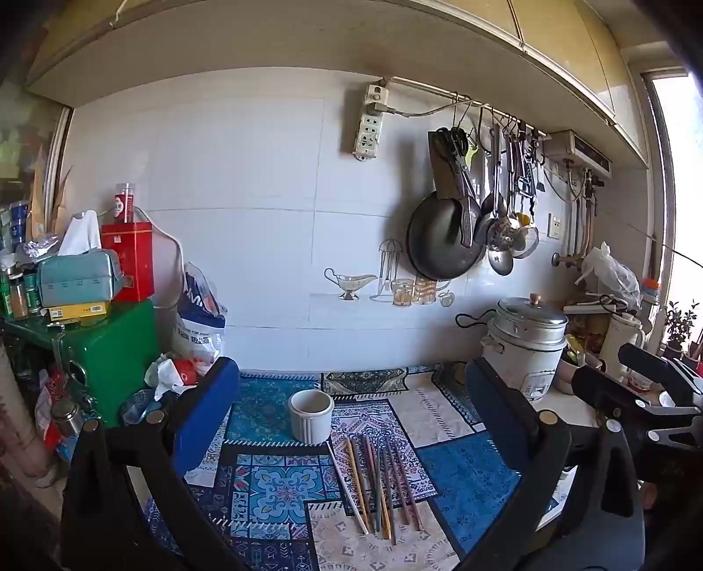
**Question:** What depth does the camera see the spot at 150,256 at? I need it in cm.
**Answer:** 55.1

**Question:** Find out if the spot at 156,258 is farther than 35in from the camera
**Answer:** No.

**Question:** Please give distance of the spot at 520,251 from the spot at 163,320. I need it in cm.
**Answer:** 103.7

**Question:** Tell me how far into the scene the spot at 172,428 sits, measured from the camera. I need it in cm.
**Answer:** 6.5

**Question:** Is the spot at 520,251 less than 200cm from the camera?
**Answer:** Yes.

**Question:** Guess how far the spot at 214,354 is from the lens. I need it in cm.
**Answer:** 53.4

